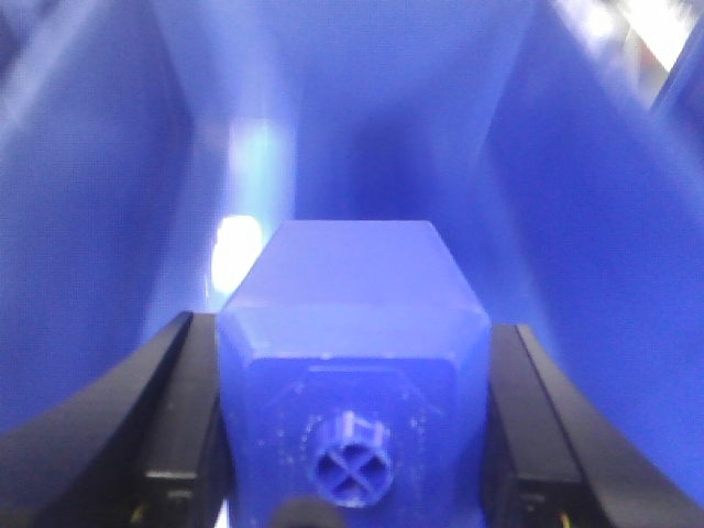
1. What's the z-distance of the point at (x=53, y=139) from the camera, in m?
Looks like 0.289 metres.
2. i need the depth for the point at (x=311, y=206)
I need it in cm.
Around 46.0 centimetres.
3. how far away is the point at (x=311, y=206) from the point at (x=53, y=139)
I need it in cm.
The distance is about 21.5 centimetres.
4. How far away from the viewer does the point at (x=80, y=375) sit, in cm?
I'd estimate 32.0 centimetres.
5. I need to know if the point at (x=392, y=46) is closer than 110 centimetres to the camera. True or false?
True
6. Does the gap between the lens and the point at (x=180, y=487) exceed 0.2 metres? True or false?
False
